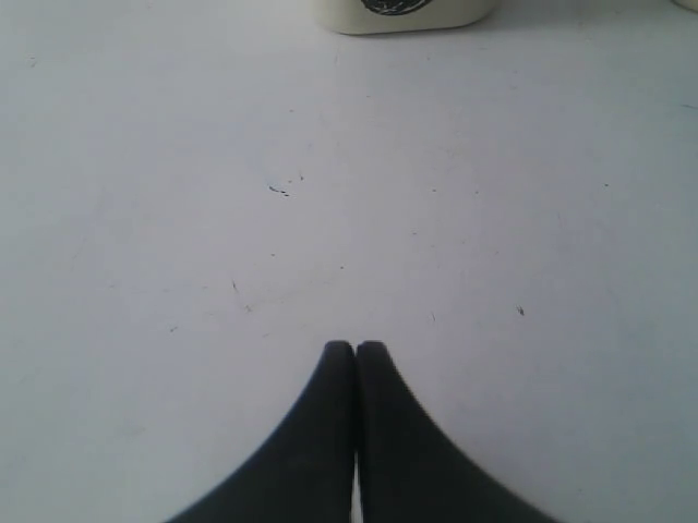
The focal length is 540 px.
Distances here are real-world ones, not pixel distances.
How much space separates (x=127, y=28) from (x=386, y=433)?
1.508 ft

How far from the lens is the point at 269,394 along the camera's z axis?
241 millimetres

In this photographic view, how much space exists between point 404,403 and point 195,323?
197mm

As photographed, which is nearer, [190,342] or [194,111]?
[190,342]

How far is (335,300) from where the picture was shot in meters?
0.271

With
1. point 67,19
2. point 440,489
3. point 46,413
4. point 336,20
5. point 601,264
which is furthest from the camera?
point 67,19

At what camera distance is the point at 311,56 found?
41.0 cm

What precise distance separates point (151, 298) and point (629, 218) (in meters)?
0.261

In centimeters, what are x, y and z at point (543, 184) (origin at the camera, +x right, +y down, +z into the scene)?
(11.5, -3.1, 31.6)

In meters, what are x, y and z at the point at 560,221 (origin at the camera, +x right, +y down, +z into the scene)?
(0.118, -0.009, 0.298)

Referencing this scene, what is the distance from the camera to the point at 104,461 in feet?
0.742

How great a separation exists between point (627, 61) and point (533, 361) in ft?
0.846

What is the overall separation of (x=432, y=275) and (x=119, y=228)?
17.8 cm

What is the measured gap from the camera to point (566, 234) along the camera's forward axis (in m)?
0.293

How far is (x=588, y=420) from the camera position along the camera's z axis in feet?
0.755

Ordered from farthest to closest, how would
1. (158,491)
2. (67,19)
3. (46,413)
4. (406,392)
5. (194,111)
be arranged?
(67,19) → (194,111) → (46,413) → (158,491) → (406,392)

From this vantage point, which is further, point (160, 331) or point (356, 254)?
point (356, 254)

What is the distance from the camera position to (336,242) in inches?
11.57

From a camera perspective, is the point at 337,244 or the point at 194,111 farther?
the point at 194,111

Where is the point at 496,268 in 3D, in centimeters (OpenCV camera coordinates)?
(7.8, 1.6, 28.0)

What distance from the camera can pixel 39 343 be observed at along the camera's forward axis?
0.864 feet

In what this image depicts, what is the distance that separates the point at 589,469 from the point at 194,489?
159 mm

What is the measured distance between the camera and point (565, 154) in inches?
13.03
